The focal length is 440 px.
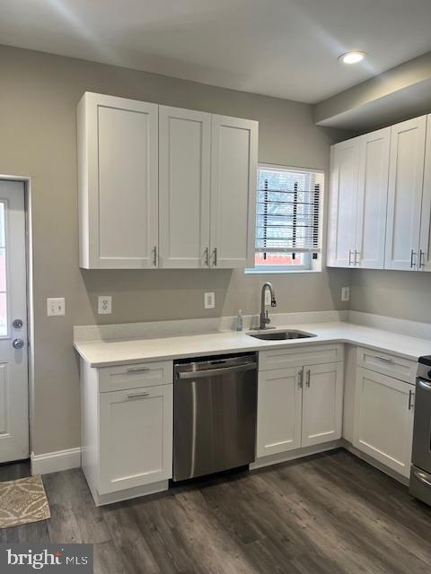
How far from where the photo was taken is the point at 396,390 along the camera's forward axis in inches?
113

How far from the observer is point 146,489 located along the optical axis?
2709mm

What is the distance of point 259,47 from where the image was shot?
268 centimetres

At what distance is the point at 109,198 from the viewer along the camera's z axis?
270 centimetres

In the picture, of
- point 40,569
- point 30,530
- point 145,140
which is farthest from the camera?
point 145,140

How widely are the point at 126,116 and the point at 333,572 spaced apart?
2.72 metres

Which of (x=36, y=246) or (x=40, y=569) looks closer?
(x=40, y=569)

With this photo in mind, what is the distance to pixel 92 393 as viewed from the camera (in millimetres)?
2643

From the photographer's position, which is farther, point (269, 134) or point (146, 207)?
point (269, 134)

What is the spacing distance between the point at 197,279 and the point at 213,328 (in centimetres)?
41

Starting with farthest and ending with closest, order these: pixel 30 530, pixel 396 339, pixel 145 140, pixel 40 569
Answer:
1. pixel 396 339
2. pixel 145 140
3. pixel 30 530
4. pixel 40 569

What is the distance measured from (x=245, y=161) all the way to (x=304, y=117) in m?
0.97

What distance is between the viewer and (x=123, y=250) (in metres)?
2.76

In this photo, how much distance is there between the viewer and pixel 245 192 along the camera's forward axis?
3.12m

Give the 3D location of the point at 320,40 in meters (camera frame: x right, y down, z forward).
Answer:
(0.61, -1.44, 2.57)

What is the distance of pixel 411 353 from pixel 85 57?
2.83 m

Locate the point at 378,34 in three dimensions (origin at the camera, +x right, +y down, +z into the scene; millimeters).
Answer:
(920, -1427, 2477)

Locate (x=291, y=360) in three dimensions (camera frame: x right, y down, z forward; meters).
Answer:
(0.53, 0.51, 3.07)

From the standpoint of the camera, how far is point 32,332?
9.62 ft

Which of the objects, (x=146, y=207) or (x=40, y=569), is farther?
(x=146, y=207)

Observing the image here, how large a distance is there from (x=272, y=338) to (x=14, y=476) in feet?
6.80

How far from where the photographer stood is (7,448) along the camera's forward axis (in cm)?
305

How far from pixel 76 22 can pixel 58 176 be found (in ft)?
2.95
